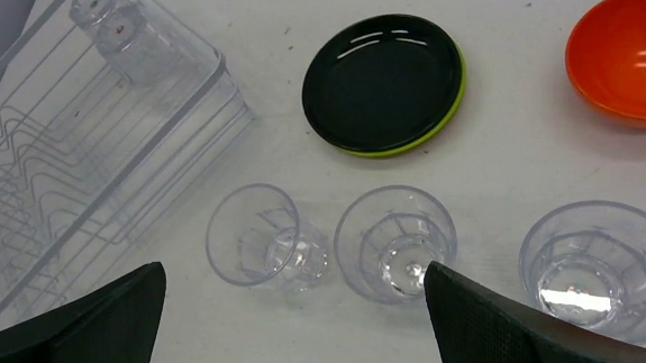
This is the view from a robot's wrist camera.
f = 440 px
Of left or right, which half of the picture lacks the part of the orange-red bowl at column 613, row 53?
Left
If the lime-green plate at column 453, row 100 gets towed away from the middle of the image, which side goes last, left or right?
Left
